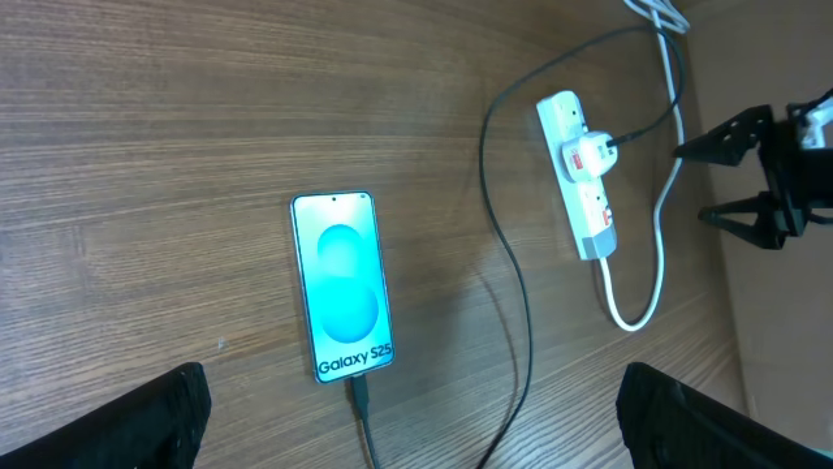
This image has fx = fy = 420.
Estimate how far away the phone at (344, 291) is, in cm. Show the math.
Actual span ~ 14.3 cm
Edge pixels: (330, 195), (356, 374)
Apparent span = sqrt((356 - 330)**2 + (374 - 195)**2) = 181 px
Distance from the camera = focal length * actual span / apparent span = 420 * 14.3 / 181 = 33.2 cm
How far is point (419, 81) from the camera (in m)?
0.41
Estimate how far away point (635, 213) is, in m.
0.61
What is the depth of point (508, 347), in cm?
44.0
